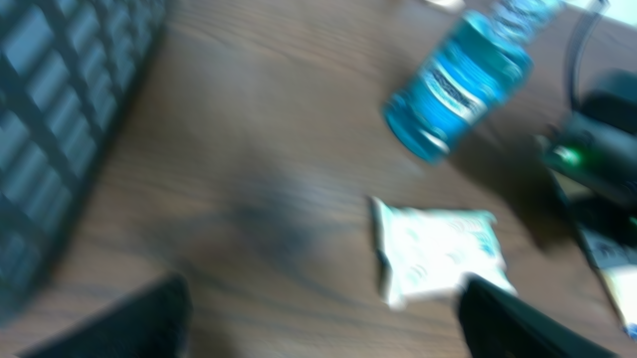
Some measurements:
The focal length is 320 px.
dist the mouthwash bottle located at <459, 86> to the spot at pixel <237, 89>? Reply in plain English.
A string stretched from the mouthwash bottle located at <459, 86> to the spot at pixel <237, 89> would measure 8.0 inches.

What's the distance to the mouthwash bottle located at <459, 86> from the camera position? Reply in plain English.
The z-distance from the camera to the mouthwash bottle located at <459, 86> is 10.4 inches.

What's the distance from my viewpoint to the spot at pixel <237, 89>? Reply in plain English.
The depth of the spot at pixel <237, 89> is 12.6 inches.

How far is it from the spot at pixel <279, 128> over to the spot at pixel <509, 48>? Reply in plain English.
The vector from the spot at pixel <279, 128> to the spot at pixel <509, 48> has a length of 7.9 inches.

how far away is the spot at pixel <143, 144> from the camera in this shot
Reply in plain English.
The distance between the lens and the spot at pixel <143, 144> is 10.5 inches.

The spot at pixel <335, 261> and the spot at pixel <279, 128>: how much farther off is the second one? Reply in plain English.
Subtracting the depth of the spot at pixel <335, 261> from that of the spot at pixel <279, 128> gives 1.7 inches.

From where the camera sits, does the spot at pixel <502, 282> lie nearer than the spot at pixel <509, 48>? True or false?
False.

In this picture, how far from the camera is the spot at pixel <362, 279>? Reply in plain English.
The distance between the lens and the spot at pixel <362, 279> is 10.5 inches.

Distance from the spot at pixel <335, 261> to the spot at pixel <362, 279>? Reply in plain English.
A straight line from the spot at pixel <362, 279> to the spot at pixel <335, 261> would be 1.1 inches long.

